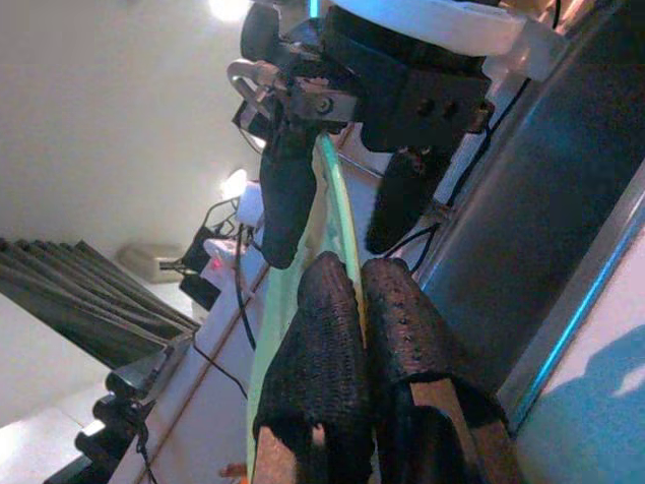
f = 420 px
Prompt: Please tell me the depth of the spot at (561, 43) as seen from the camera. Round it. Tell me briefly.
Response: 0.48 m from the camera.

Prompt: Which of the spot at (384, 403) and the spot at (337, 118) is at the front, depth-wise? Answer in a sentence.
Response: The nearer one is the spot at (384, 403).

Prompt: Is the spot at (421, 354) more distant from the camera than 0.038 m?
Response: yes

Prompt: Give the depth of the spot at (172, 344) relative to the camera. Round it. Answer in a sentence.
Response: It's about 0.61 m away.

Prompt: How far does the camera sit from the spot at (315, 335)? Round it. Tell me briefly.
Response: Roughly 0.07 m from the viewpoint.

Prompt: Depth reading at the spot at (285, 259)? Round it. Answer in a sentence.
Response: Its depth is about 0.20 m.

